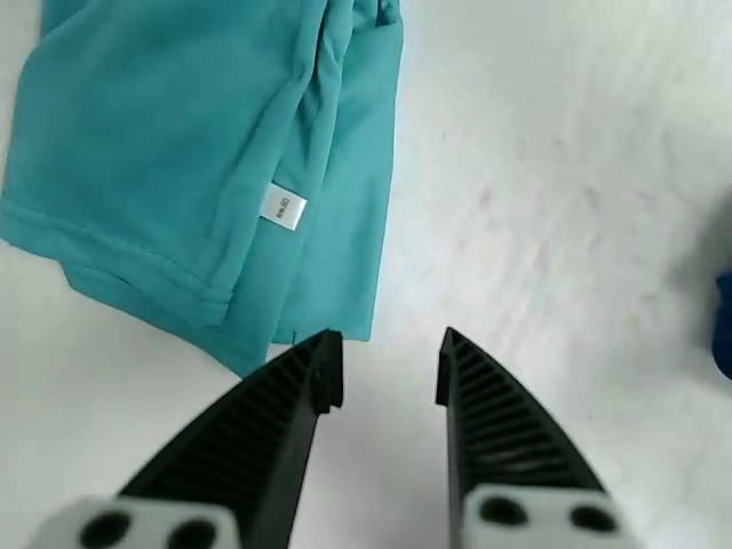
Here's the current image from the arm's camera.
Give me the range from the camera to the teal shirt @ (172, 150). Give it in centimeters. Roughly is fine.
19

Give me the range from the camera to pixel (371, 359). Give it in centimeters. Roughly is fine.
24

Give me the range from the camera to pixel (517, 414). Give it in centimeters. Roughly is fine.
10

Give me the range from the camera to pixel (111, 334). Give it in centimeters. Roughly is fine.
24

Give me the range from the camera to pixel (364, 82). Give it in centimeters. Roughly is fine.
19

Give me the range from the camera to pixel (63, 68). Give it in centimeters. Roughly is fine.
19

